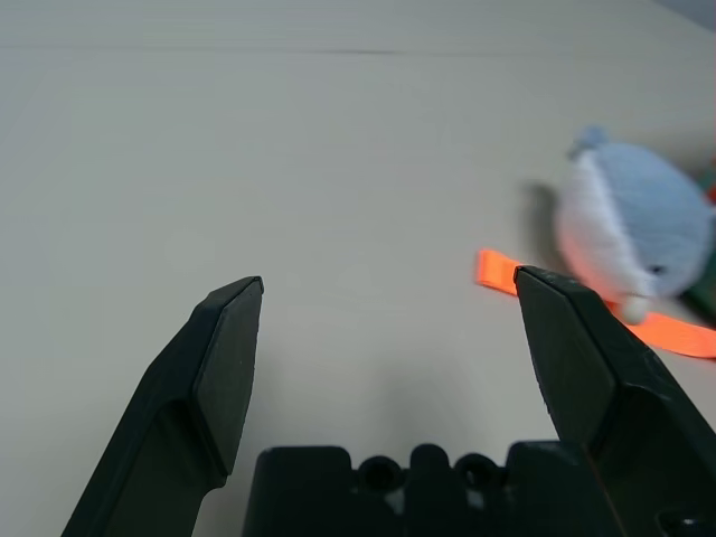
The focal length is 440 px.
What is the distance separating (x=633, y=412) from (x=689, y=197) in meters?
0.195

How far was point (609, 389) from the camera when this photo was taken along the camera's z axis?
0.077 metres

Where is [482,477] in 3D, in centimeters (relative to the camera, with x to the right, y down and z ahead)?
(1.7, 2.9, 6.1)

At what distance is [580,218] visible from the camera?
0.756ft

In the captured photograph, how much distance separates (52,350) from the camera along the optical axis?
0.173 metres

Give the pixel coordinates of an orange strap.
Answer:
[498, 273]

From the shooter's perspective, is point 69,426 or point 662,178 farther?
point 662,178

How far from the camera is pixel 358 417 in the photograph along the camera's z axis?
181mm

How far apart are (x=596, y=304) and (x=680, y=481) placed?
3.6 centimetres

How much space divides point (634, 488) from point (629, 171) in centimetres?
20.0

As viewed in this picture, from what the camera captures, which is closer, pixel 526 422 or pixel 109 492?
pixel 109 492

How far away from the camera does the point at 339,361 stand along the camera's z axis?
0.197m

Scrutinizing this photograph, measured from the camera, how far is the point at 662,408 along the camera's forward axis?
6.9cm

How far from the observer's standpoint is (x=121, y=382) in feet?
0.559

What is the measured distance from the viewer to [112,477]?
0.063 metres

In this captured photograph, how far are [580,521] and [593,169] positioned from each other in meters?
0.221

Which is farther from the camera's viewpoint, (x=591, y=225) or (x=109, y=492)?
(x=591, y=225)

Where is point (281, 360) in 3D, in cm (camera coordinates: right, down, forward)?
(-3.4, 3.9, 19.2)
